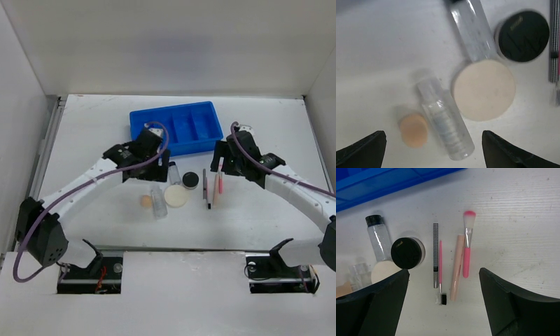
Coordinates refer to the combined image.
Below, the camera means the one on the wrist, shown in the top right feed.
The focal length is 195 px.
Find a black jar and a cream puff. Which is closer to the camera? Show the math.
Black jar: pixel (521, 29), depth ~ 23.4 cm
Cream puff: pixel (483, 90), depth ~ 27.7 cm
Comparison: 23.4 < 27.7
Closer: black jar
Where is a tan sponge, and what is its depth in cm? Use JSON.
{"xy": [413, 131], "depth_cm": 24.7}
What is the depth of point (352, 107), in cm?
27.0
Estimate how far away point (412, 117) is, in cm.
27.3
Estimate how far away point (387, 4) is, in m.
0.234
